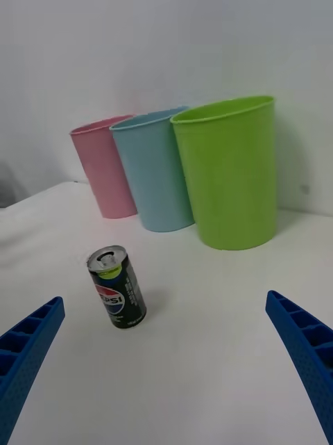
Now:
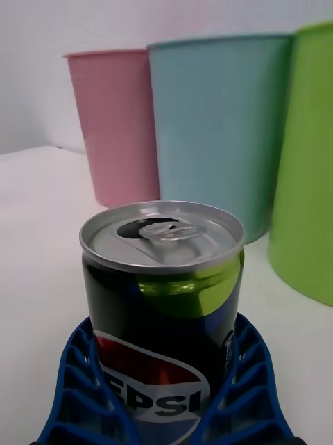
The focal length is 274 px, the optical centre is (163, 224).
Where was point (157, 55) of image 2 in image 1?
[115, 135]
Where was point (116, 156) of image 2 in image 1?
[108, 187]
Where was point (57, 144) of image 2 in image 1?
[74, 179]
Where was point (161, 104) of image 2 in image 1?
[123, 158]
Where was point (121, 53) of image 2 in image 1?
[100, 130]
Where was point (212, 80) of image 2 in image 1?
[142, 145]
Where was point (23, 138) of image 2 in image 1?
[48, 178]
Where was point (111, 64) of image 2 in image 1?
[95, 137]
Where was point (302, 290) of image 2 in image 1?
[209, 246]
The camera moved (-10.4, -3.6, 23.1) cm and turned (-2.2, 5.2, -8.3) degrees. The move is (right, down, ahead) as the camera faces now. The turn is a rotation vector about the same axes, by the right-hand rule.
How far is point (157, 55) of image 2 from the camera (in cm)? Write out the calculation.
Same point in image 1: (115, 135)
Lens distortion: small
Corrected for the turn = (115, 135) rotated by (2.2, -5.2, 8.3) degrees = (103, 113)
Disparity in y = 113 − 55 = 58 px
Pixels from centre = 113 − 224 = -111 px
Depth = (focal length × move down − pixels from centre × move ahead) ÷ disparity = (274 × (-3.6) − (-111) × 23.1) ÷ 58 = (-986.4 − (-2564.1)) ÷ 58 = 1577.7 ÷ 58 = 27.2 cm
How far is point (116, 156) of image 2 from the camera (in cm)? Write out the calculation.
Same point in image 1: (108, 187)
Lens distortion: small
Corrected for the turn = (108, 187) rotated by (2.2, -5.2, 8.3) degrees = (88, 166)
Disparity in x = 88 − 116 = -28 px
Pixels from centre = 88 − 163 = -75 px
Depth = (focal length × move right − pixels from centre × move ahead) ÷ disparity = (274 × (-10.4) − (-75) × 23.1) ÷ (-28) = (-2849.6 − (-1732.5)) ÷ (-28) = -1117.1 ÷ (-28) = 39.9 cm
